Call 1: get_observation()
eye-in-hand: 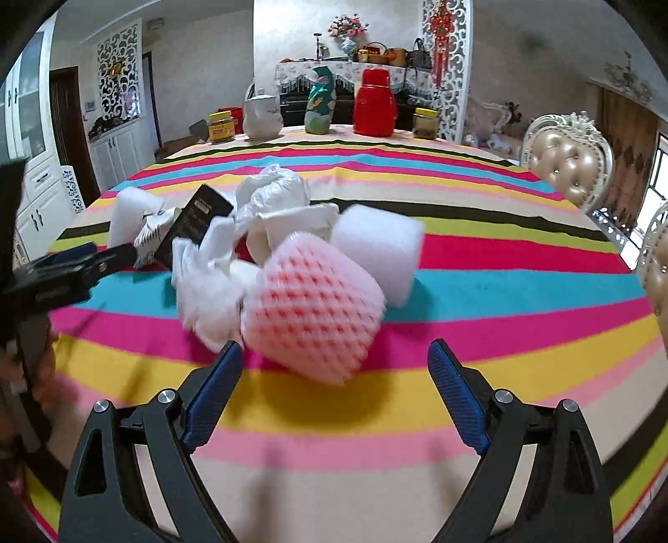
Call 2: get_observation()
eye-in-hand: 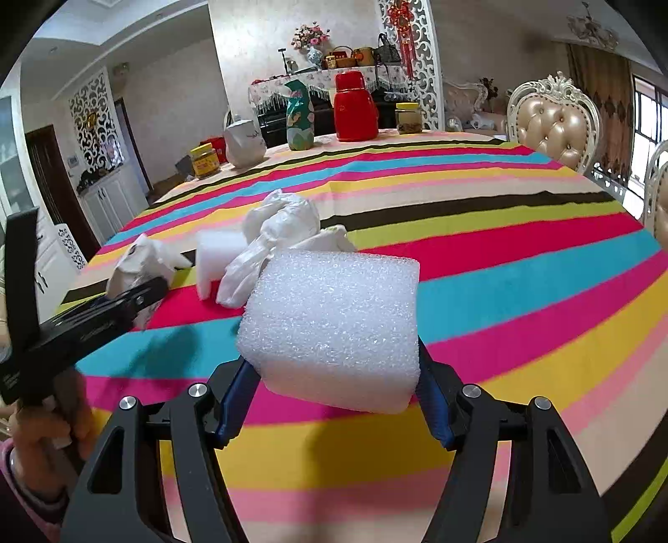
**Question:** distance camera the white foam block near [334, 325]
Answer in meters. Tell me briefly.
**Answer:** I'd say 0.092 metres.

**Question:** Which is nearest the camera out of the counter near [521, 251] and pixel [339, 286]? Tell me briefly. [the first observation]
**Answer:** Going with pixel [339, 286].

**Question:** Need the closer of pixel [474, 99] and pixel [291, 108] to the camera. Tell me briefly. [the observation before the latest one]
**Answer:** Going with pixel [291, 108].

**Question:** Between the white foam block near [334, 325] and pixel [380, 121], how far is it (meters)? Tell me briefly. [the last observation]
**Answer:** About 2.647 metres, straight-line.

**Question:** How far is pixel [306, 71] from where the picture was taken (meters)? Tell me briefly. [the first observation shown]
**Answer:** Close to 1.813 metres.

